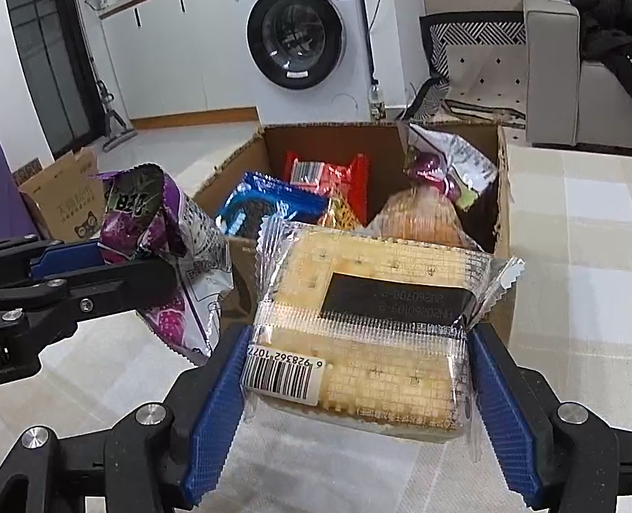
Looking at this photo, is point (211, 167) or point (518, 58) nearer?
point (211, 167)

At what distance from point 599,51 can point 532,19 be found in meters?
0.292

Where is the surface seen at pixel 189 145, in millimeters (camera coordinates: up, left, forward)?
(678, 796, 2474)

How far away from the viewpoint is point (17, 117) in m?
1.559

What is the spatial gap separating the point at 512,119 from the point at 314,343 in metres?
2.057

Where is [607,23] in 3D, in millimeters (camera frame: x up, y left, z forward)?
(915, -1135, 1167)

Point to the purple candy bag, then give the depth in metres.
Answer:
[163,233], 0.158 metres

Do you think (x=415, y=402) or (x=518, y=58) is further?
(x=518, y=58)

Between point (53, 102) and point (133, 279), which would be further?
point (53, 102)

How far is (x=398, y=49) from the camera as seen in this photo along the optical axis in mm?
1873

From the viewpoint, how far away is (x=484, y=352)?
98mm

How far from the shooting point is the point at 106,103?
2785mm

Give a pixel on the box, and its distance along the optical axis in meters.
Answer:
[503,192], 0.232 meters

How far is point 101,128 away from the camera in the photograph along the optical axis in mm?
2855

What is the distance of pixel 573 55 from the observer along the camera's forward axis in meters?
1.240

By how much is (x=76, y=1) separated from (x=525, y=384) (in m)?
3.361

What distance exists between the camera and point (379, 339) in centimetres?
11.0

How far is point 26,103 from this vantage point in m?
1.583
